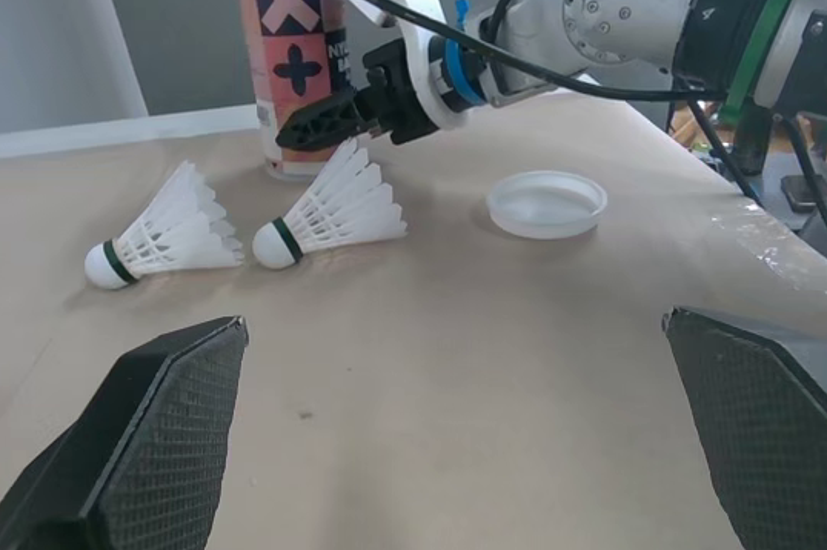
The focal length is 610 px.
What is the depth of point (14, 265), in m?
0.378
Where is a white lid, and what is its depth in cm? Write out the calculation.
Position in the image: (543, 206)
Opposite edges: (488, 205), (606, 205)
Apparent size = 606 - 488 = 118 px
True size ≈ 7.0 cm
Distance from the camera = focal length · true size / apparent size = 610 · 7.0 / 118 = 36.2 cm
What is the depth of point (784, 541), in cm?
7.0
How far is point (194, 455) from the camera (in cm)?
7.6
